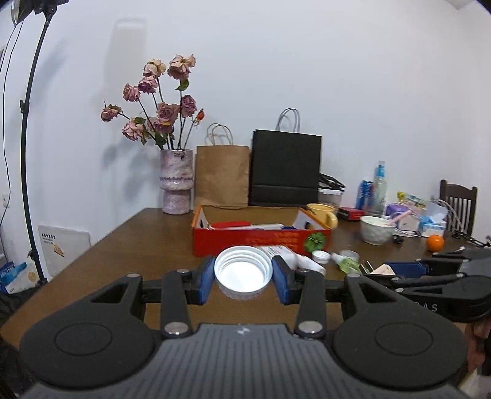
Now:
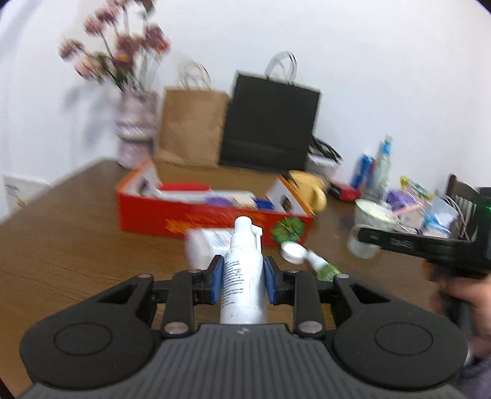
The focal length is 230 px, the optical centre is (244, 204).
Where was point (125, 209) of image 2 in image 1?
[197, 240]
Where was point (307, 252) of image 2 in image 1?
[330, 254]
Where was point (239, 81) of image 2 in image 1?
[257, 136]
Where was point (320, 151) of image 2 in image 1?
[328, 185]
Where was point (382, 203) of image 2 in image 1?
[383, 216]
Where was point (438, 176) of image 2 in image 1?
[431, 184]
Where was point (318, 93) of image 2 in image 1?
[320, 136]
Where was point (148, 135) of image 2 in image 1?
[188, 186]
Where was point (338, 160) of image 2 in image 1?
[343, 189]
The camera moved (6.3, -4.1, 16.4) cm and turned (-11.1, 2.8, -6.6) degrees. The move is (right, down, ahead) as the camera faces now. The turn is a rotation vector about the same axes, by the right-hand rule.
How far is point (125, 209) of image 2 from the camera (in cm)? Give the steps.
Same point in image 1: (197, 240)
Lens distortion: too large to triangulate
Depth ~ 32.8 cm
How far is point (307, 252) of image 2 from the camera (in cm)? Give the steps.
Same point in image 1: (330, 254)
Lens distortion: too large to triangulate
Depth ~ 37.6 cm
